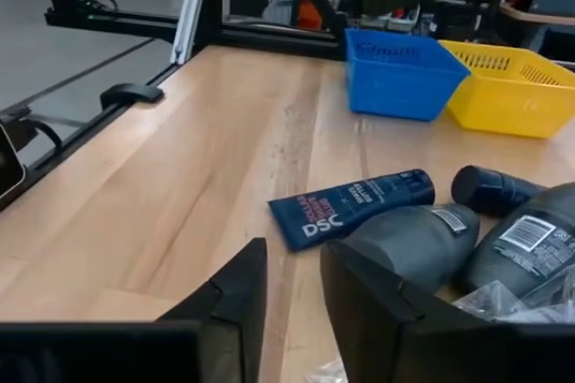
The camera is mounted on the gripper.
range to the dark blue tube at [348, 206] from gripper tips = 11.9 centimeters.
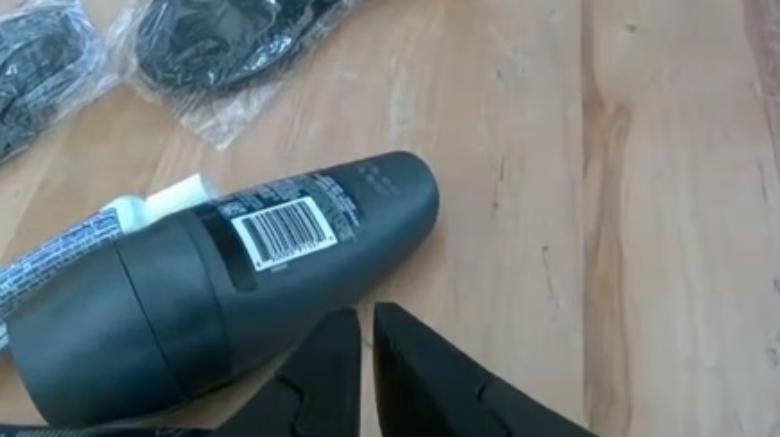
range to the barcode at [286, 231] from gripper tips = 4.0 centimeters.
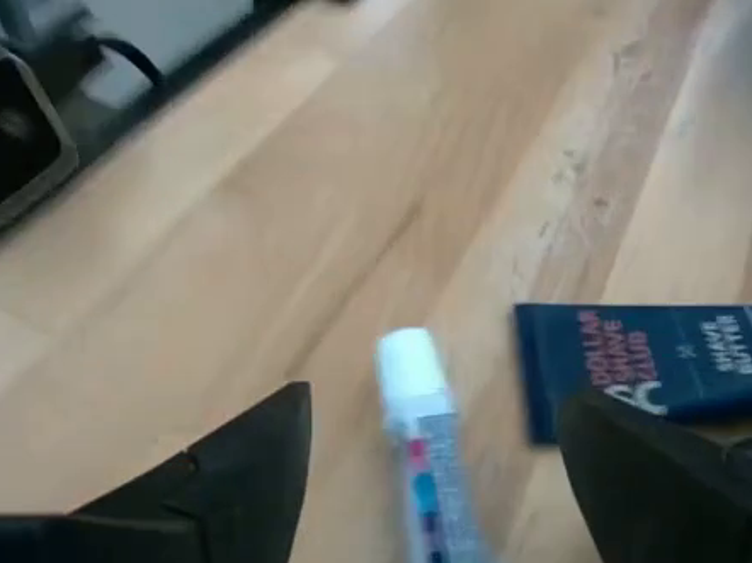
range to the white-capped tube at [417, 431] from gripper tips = 2.3 centimeters.
